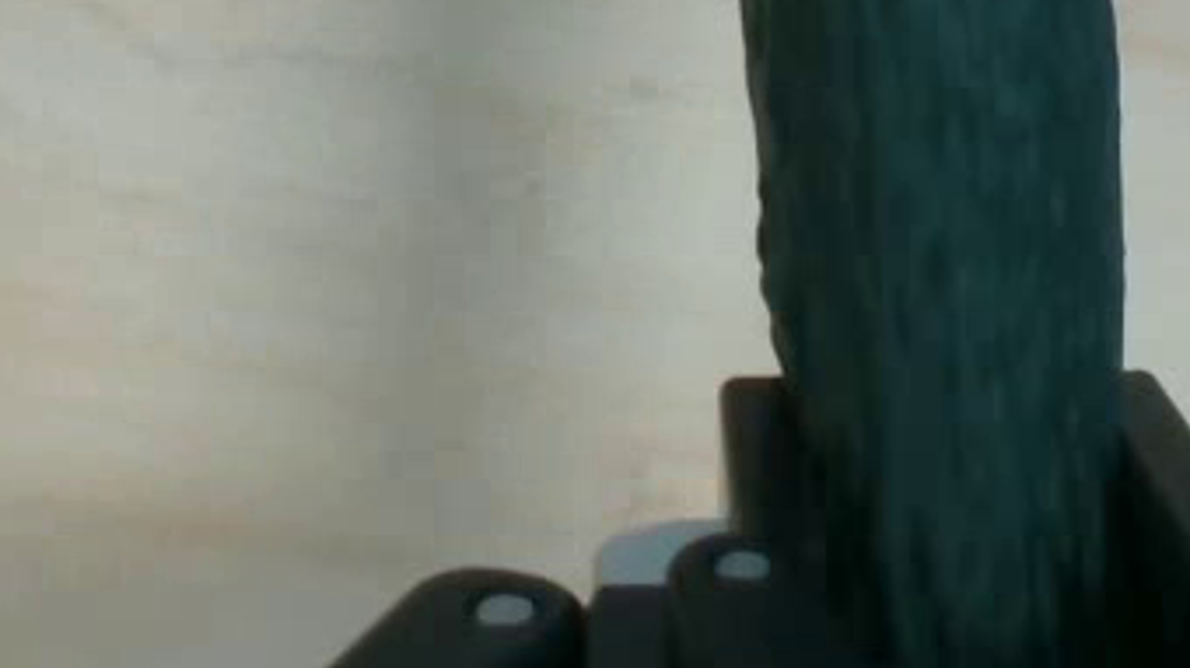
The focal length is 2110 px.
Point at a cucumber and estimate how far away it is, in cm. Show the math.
Position in the image: (939, 190)
Endpoints: (753, 121), (1116, 100)
Size in the image = √((1116 - 753)² + (121 - 100)²) = 364 px
Physical size ≈ 3.0 cm
Depth = focal length × physical size / size in the image = 2110 × 3.0 / 364 = 17.4 cm
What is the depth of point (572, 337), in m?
0.30
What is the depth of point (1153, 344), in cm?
30.8
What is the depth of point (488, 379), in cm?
30.2
